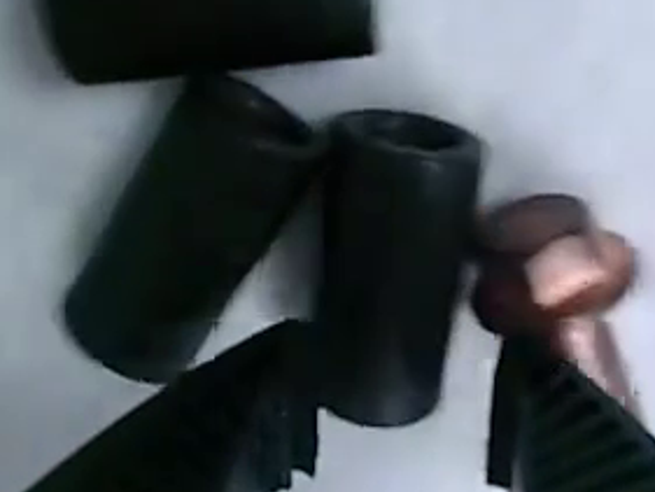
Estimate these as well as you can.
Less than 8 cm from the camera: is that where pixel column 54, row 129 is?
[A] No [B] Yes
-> A
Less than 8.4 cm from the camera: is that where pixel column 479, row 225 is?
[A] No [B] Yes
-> A
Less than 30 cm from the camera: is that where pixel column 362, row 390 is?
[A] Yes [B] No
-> A
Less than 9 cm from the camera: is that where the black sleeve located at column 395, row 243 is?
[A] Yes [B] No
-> B
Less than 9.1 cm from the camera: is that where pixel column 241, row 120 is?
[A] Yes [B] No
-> B
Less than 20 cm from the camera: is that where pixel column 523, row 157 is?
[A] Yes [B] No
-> A
